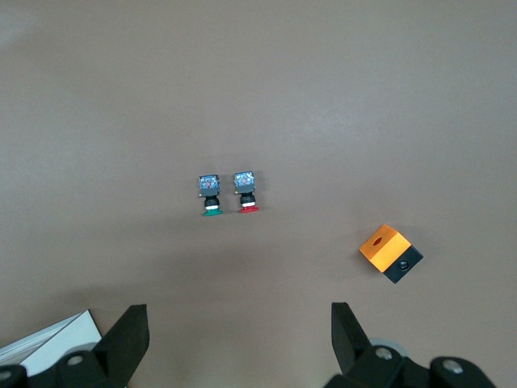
teleop check: sideways distance from claw to the orange block in cm? -> right: 23
How far should the end effector advance along its axis to be level with the orange block in cm? -> 38
